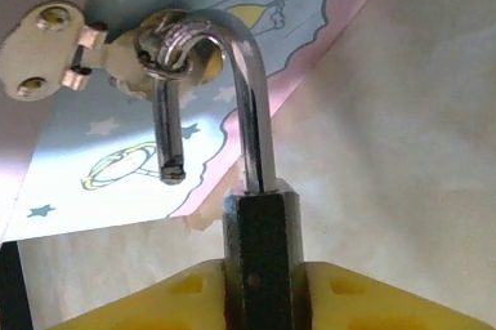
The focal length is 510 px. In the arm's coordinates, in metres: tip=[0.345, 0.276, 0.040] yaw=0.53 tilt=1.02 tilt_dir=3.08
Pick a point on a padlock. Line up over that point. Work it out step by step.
Padlock: at (262, 233)
Going straight down, the gripper lands at: (371, 262)
Gap right in the image ≈ 0.012 m (measured parallel to the ground, though from here the point appears left of the landing spot)
Gap up in the image ≈ 0.014 m
Image right, in the arm's axes = (cos(yaw), sin(yaw)) = (cos(0.53), sin(0.53)) = (0.863, 0.506)
Image up, in the arm's axes = (-sin(yaw), cos(yaw)) = (-0.506, 0.863)
Move = gap right × image right + gap up × image up = 0.012 × (0.863, 0.506) + 0.014 × (-0.506, 0.863) = (0.003, 0.018) m
Goal = tip + move = (0.345, 0.276) + (0.003, 0.018) = (0.348, 0.294) m
Distance to move = √(0.003² + 0.018²) = 0.018 m
Already lined up (within 0.02 m)? 0.018 < 0.02, so yes
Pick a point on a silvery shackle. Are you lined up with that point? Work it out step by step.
Silvery shackle: at (249, 85)
Going straight down, the gripper lands at: (371, 262)
Gap right in the image ≈ 0.008 m (measured parallel to the ground, though from here the point appears left of the landing spot)
Gap up in the image ≈ 0.037 m
Image right, in the arm's axes = (cos(yaw), sin(yaw)) = (cos(0.53), sin(0.53)) = (0.863, 0.506)
Image up, in the arm's axes = (-sin(yaw), cos(yaw)) = (-0.506, 0.863)
Move = gap right × image right + gap up × image up = 0.008 × (0.863, 0.506) + 0.037 × (-0.506, 0.863) = (-0.012, 0.036) m
Goal = tip + move = (0.345, 0.276) + (-0.012, 0.036) = (0.333, 0.312) m
Distance to move = √((-0.012)² + 0.036²) = 0.038 m
Lined up (within 0.02 m)? 0.038 ≥ 0.02, so no
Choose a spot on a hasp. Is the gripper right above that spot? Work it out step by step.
Hasp: at (47, 52)
Going straight down, the gripper lands at: (371, 262)
Gap right in the image ≈ -0.010 m
Gap up in the image ≈ 0.042 m
Image right, in the arm's axes = (cos(yaw), sin(yaw)) = (cos(0.53), sin(0.53)) = (0.863, 0.506)
Image up, in the arm's axes = (-sin(yaw), cos(yaw)) = (-0.506, 0.863)
Move = gap right × image right + gap up × image up = -0.010 × (0.863, 0.506) + 0.042 × (-0.506, 0.863) = (-0.030, 0.031) m
Goal = tip + move = (0.345, 0.276) + (-0.030, 0.031) = (0.315, 0.307) m
Distance to move = √((-0.030)² + 0.031²) = 0.043 m
Lined up (within 0.02 m)? 0.043 ≥ 0.02, so no
